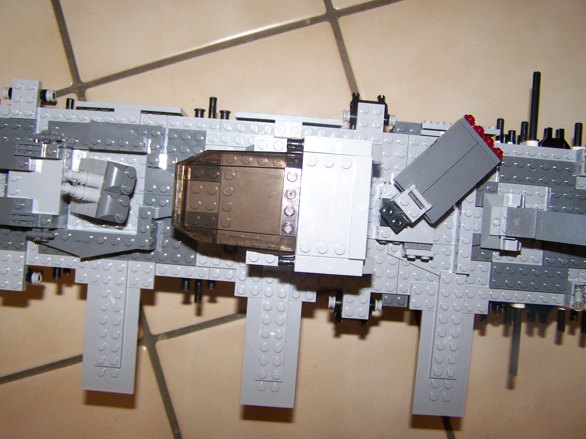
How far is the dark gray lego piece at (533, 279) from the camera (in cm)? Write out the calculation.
Opposite edges: (490, 274), (567, 280)
Actual span ~ 4.7 cm
Span in pixels = sqrt((567 - 490)**2 + (280 - 274)**2) = 77 px
Focal length ~ 640 px
Distance from the camera = focal length * actual span / span in pixels = 640 * 4.7 / 77 = 39.1 cm
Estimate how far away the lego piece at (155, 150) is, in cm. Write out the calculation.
Opposite edges: (157, 126), (156, 166)
Actual span ~ 2.4 cm
Span in pixels = sqrt((157 - 156)**2 + (166 - 126)**2) = 40 px
Distance from the camera = focal length * actual span / span in pixels = 640 * 2.4 / 40 = 38.4 cm
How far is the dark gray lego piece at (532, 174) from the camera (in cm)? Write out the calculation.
Opposite edges: (497, 170), (574, 177)
Actual span ~ 4.6 cm
Span in pixels = sqrt((574 - 497)**2 + (177 - 170)**2) = 77 px
Distance from the camera = focal length * actual span / span in pixels = 640 * 4.6 / 77 = 38.2 cm
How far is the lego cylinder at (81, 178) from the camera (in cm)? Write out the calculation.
Opposite edges: (63, 172), (103, 182)
Actual span ~ 2.3 cm
Span in pixels = sqrt((103 - 63)**2 + (182 - 172)**2) = 41 px
Distance from the camera = focal length * actual span / span in pixels = 640 * 2.3 / 41 = 35.9 cm
